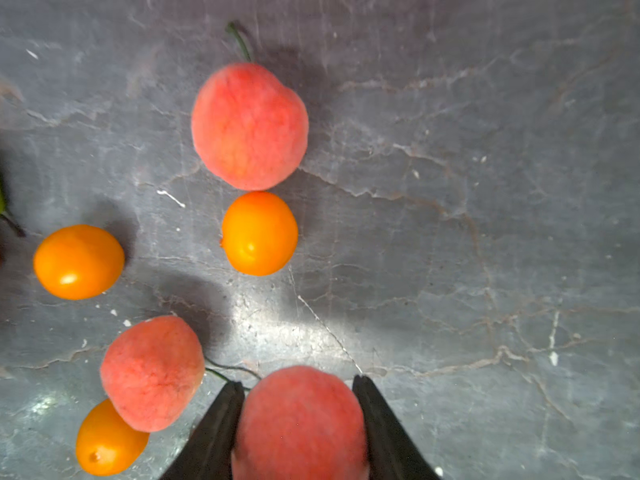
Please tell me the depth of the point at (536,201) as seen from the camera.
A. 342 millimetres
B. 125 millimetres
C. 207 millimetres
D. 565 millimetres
B. 125 millimetres
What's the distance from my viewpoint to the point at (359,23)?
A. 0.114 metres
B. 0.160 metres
A. 0.114 metres
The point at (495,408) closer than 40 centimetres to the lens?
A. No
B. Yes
B. Yes
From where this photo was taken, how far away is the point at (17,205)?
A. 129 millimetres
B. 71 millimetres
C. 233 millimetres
A. 129 millimetres
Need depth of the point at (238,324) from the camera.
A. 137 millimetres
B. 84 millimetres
A. 137 millimetres
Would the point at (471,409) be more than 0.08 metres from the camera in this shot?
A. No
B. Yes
B. Yes
